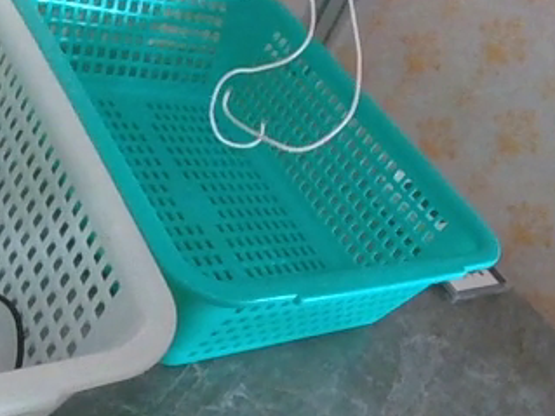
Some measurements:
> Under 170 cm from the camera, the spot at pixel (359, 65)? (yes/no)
Yes.
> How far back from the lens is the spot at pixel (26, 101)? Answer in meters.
It's about 0.379 m away.
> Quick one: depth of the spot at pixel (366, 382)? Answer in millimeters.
462 mm.
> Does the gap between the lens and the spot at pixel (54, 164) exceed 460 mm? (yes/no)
No.
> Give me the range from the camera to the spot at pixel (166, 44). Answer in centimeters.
Around 60.9 cm.
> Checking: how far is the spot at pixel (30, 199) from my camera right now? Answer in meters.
Depth: 0.363 m.
